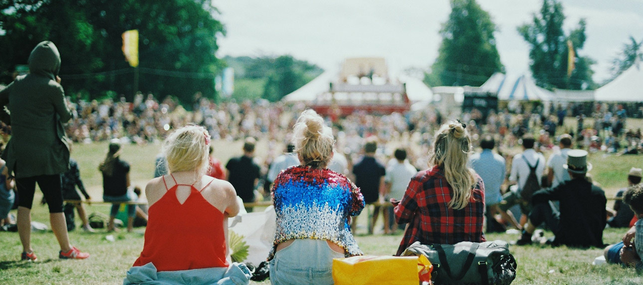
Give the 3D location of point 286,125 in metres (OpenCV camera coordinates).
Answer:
(-2.01, -1.01, 27.22)

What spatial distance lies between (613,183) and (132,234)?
11.8m

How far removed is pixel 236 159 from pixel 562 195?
14.9 ft

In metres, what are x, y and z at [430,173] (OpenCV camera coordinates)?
(0.79, 0.23, 3.40)

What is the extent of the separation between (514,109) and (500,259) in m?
26.7

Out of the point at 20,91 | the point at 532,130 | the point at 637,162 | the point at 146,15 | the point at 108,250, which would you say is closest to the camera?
the point at 20,91

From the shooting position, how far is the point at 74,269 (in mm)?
3957

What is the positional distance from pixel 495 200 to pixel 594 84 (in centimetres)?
3510

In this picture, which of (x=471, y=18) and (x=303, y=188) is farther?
(x=471, y=18)

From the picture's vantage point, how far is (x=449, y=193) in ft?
10.9

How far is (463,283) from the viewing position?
10.2 ft

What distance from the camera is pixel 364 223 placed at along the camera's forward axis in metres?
10.7

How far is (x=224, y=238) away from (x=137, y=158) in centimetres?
1477

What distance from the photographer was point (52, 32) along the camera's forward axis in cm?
1861

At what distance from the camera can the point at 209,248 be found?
2.75m

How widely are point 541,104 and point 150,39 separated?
24873 millimetres

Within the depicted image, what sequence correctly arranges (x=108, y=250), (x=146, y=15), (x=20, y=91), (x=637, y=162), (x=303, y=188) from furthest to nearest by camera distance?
1. (x=146, y=15)
2. (x=637, y=162)
3. (x=108, y=250)
4. (x=20, y=91)
5. (x=303, y=188)

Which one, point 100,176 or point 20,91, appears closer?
point 20,91

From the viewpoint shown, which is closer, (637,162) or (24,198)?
(24,198)

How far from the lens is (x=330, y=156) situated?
3.21 metres

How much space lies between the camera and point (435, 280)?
10.1 feet

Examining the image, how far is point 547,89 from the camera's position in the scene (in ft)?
151

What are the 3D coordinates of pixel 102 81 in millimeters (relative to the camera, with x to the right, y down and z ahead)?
(-14430, -4001, 31078)
